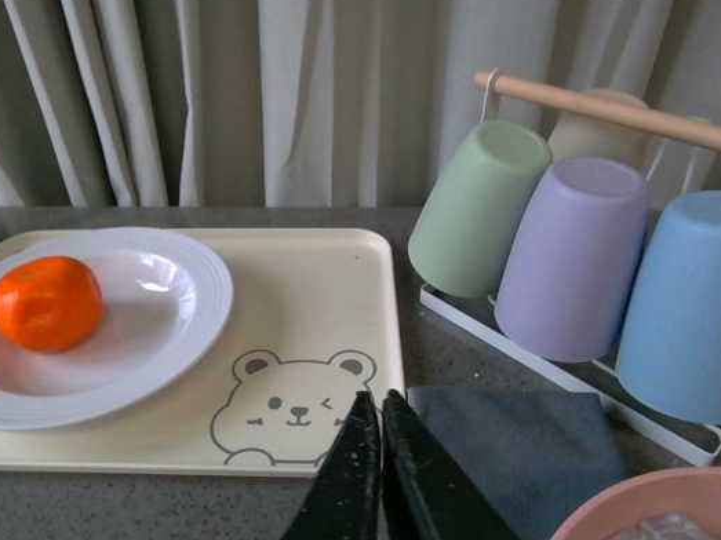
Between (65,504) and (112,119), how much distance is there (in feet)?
1.228

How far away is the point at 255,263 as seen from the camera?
50.8 centimetres

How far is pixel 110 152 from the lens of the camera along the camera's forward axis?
55.5cm

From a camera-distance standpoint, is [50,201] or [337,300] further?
[50,201]

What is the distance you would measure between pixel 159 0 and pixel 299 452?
1.336 feet

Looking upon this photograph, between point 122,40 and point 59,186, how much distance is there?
0.210m

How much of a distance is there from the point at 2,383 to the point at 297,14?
36.4 centimetres

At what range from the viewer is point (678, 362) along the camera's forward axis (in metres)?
0.283

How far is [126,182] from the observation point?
1.906ft

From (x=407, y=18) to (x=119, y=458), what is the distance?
0.427 m

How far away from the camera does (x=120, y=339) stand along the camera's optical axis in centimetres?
41.4

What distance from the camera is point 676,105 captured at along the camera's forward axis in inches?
20.84

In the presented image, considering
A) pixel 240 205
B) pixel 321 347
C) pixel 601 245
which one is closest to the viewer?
pixel 601 245

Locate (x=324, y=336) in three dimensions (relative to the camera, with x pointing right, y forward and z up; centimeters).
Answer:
(-2.8, 42.4, -5.2)

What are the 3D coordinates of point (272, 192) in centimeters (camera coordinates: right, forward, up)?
(-9.4, 58.3, 8.3)

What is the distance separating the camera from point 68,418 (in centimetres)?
31.8

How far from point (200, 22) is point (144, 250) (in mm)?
210

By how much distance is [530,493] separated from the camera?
301mm

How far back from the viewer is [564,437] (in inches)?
12.85

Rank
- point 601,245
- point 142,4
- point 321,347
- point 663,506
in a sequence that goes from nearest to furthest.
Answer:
point 663,506 < point 601,245 < point 321,347 < point 142,4

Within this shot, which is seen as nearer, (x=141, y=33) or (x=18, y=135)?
(x=141, y=33)

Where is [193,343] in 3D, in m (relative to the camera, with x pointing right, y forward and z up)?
(-0.117, 0.377, -0.052)

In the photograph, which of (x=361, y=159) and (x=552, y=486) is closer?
(x=552, y=486)
